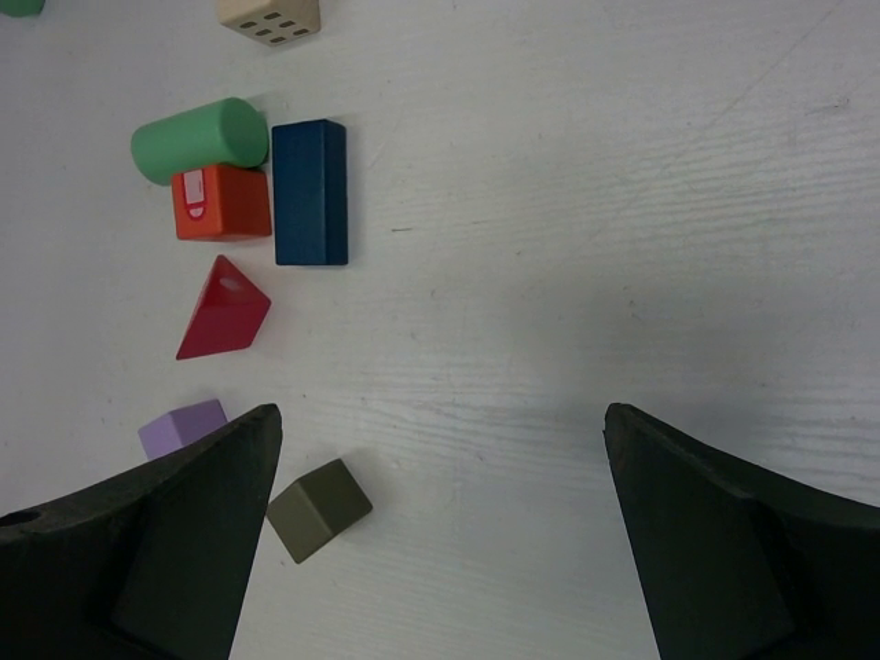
<question>If each object's y is its pixel distance from the top edge of the image, which is nearer zero, the tan cube @ (x=270, y=21) or the green roller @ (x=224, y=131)? Answer in JSON.</question>
<answer>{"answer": "the tan cube"}</answer>
<question>Would packing the green roller away shrink the tally of items right of the gripper in the camera's view? Answer in JSON.</question>
<answer>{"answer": "no"}</answer>
